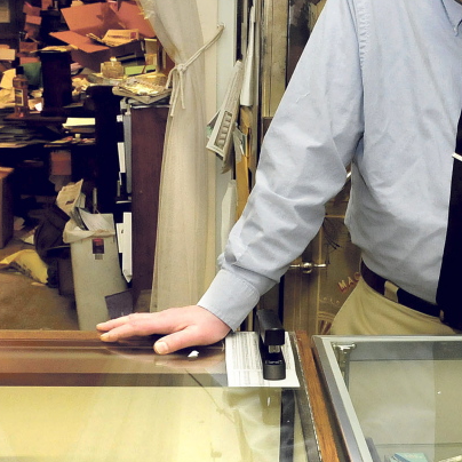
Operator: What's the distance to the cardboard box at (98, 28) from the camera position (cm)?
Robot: 400 cm
